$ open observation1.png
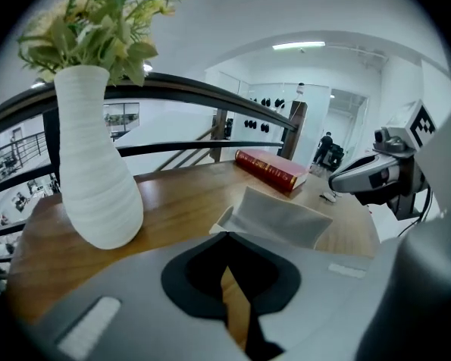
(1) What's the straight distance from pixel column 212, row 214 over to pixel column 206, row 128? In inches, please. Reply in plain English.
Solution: Approximately 84 in.
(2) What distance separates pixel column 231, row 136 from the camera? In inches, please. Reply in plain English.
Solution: It's 148 in away.
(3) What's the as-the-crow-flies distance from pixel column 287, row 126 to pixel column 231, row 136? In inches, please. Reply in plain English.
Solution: About 122 in.
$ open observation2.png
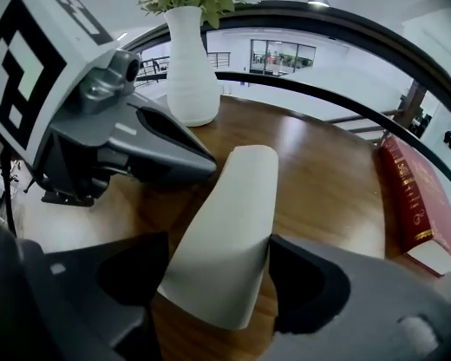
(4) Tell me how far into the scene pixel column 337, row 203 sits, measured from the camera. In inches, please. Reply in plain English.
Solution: I'd say 5 in.
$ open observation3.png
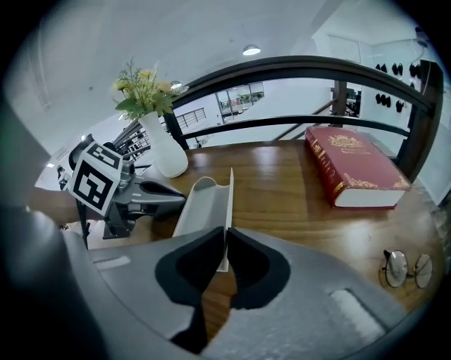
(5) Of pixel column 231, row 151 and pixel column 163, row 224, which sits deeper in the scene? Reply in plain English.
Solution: It's pixel column 231, row 151.
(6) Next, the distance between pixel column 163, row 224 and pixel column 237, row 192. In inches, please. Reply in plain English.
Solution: Roughly 7 in in a straight line.
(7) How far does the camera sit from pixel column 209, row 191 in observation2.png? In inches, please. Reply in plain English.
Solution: It's 6 in away.
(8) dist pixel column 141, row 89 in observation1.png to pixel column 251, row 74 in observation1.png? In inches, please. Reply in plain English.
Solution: Best guess: 165 in.
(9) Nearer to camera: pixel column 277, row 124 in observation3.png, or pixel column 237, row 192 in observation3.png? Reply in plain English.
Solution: It's pixel column 237, row 192 in observation3.png.
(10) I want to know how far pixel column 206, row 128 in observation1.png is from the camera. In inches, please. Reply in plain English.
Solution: 81 in from the camera.
